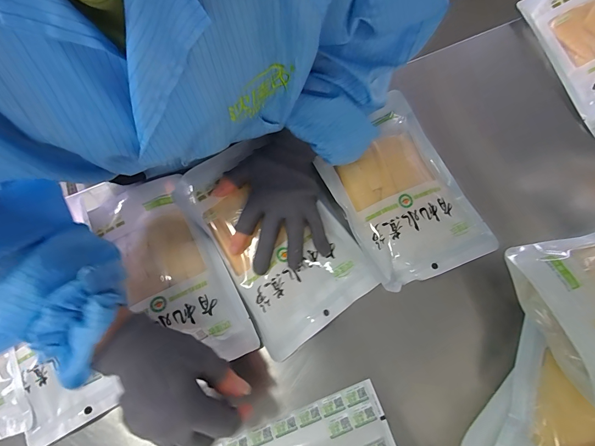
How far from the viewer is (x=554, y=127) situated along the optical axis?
0.492m

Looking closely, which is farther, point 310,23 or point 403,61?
point 403,61

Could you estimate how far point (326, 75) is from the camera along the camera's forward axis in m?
0.343

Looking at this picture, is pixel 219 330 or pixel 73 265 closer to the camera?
pixel 73 265

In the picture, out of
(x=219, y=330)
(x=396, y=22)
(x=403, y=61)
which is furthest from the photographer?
(x=219, y=330)

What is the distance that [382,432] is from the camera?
0.342 meters

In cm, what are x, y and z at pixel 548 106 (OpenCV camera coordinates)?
(41.3, -19.1, 49.2)

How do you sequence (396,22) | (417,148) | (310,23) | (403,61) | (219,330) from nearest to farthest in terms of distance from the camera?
(310,23) → (396,22) → (403,61) → (219,330) → (417,148)

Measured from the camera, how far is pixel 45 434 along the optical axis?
14.51 inches

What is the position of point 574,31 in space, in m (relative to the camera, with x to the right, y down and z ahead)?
(0.414, -0.287, 0.442)

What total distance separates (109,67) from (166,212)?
233 mm

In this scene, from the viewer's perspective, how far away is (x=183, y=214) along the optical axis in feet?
1.379

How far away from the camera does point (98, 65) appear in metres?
0.199

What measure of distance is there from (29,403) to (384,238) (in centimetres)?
44.5

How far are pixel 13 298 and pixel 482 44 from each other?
808 mm

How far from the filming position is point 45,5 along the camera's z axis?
0.516ft

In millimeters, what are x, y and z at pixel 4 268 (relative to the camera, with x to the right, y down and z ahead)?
(-233, 35, 265)

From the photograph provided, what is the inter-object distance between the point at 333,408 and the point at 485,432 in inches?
6.01

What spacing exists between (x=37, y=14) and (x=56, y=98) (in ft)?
0.203

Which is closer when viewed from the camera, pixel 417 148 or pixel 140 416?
pixel 140 416

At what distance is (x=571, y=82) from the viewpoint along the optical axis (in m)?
0.434

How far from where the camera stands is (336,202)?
402 millimetres

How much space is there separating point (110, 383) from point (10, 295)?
18.4 centimetres
